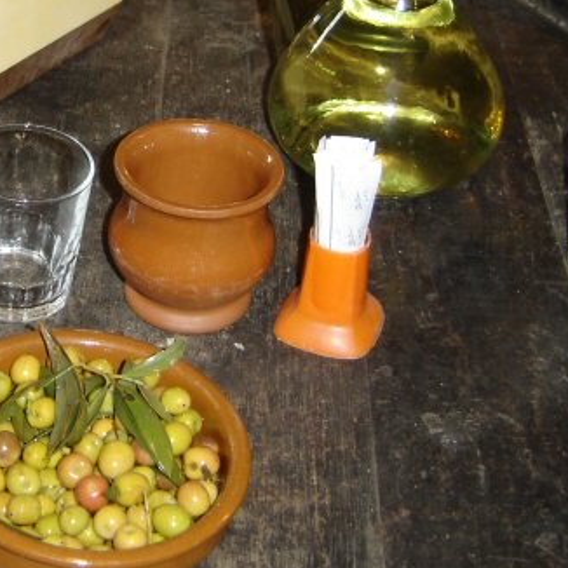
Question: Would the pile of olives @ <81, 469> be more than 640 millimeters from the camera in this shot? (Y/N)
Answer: Y

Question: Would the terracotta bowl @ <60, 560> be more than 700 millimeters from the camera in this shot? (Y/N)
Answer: Y

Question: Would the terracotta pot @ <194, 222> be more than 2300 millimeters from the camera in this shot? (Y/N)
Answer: N

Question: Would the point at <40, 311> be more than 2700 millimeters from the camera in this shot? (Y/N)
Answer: N

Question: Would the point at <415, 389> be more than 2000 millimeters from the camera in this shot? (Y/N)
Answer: N

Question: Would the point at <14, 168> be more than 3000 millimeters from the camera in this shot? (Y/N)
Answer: N

